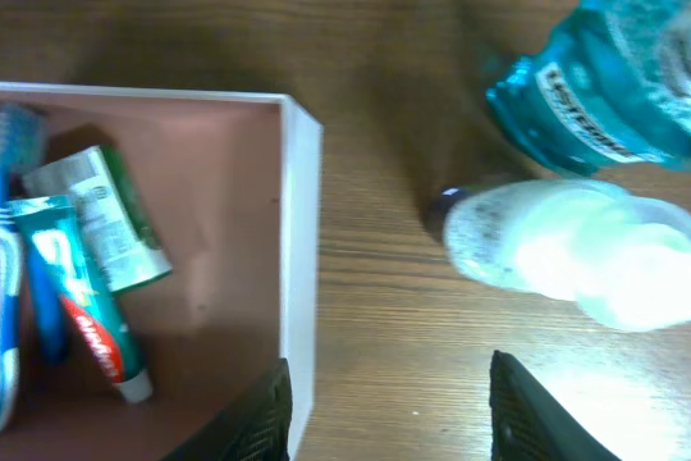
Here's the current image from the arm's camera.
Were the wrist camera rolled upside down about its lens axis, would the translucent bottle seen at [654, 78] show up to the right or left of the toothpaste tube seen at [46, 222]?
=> left
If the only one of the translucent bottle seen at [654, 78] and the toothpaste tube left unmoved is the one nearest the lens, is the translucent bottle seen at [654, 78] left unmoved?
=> yes
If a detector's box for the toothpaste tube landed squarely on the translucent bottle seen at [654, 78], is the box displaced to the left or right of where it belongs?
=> right
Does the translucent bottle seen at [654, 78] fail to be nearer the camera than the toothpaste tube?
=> no
